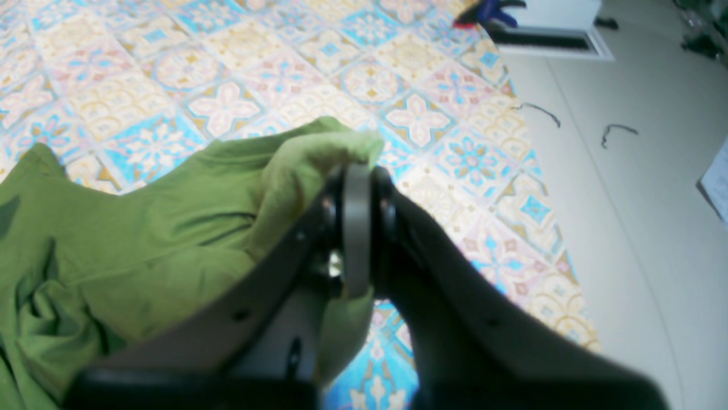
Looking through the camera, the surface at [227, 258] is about 27.8 centimeters away.
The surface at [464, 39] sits 48.8 centimeters from the camera.
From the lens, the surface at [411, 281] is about 8.2 centimeters away.
